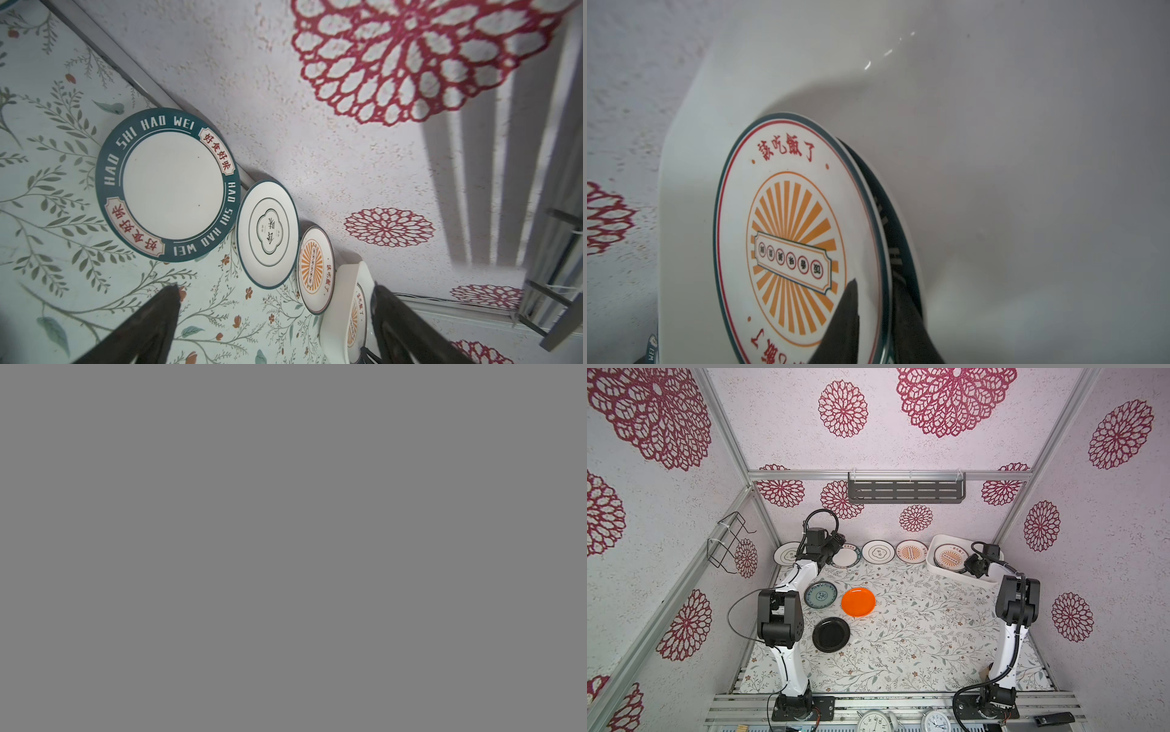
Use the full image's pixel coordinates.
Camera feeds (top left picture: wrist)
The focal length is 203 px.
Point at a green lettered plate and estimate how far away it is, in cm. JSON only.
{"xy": [169, 186], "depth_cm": 26.3}
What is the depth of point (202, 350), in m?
0.260
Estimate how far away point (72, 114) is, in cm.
20.2
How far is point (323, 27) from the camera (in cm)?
19.4
